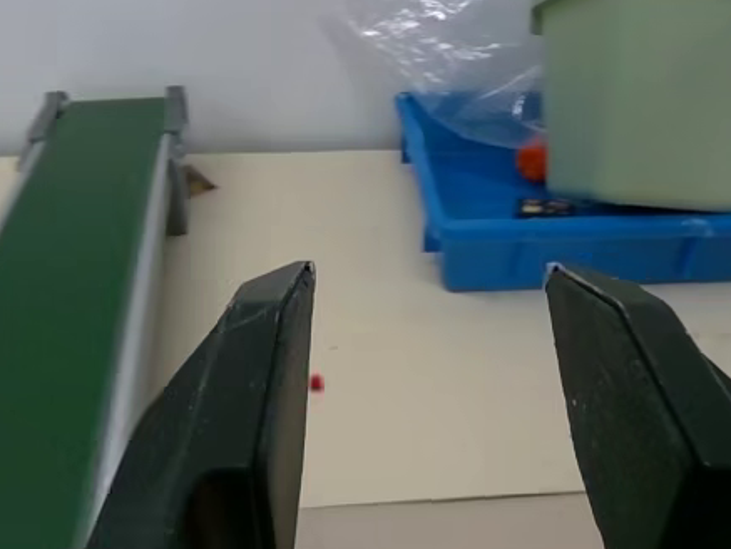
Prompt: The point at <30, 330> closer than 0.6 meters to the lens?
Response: Yes.

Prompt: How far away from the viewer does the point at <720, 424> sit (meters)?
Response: 0.064 meters from the camera.

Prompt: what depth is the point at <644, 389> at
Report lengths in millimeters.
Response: Around 68 millimeters.

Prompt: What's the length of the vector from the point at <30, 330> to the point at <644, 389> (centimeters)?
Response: About 30.5 centimeters apart.

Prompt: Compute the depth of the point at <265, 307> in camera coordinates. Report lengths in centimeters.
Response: The camera is 7.8 centimeters from the point at <265, 307>.

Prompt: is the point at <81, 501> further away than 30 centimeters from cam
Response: No.

